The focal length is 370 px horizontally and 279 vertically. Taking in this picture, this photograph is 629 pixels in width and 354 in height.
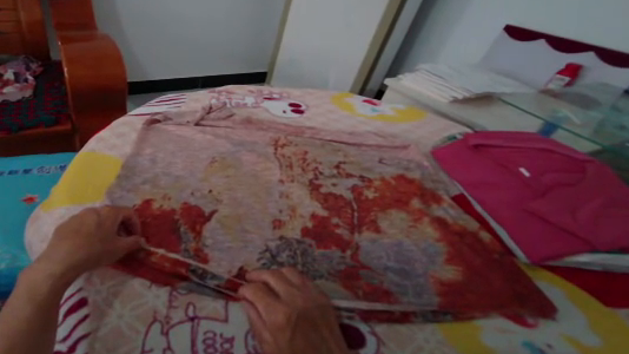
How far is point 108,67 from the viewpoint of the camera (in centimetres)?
82.2

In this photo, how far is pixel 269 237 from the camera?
1.727 ft

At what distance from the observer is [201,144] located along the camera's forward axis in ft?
2.117

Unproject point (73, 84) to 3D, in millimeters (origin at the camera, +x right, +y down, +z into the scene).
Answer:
(-594, -289, 783)

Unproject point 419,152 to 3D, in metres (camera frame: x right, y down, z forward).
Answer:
(0.194, -0.068, 0.784)

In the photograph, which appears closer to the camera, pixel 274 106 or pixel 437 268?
pixel 437 268

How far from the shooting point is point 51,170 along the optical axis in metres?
0.632

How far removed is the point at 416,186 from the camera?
0.699 m

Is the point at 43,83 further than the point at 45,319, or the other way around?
the point at 43,83

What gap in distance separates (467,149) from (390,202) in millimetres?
197

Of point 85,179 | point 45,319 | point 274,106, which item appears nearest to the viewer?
point 45,319

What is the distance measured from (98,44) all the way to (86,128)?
0.977 feet

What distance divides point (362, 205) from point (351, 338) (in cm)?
23.1

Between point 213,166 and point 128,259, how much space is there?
0.760ft

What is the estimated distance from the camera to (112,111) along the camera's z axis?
894 mm

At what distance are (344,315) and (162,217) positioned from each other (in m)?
0.255

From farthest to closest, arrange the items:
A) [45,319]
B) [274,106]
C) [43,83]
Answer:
[43,83]
[274,106]
[45,319]

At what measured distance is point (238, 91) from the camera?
2.828ft

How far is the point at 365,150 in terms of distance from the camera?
755 millimetres

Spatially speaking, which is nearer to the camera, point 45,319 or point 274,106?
point 45,319

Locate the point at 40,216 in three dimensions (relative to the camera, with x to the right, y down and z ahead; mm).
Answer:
(-393, 83, 499)

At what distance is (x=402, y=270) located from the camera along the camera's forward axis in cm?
54.6

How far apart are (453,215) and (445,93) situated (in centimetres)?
73.7
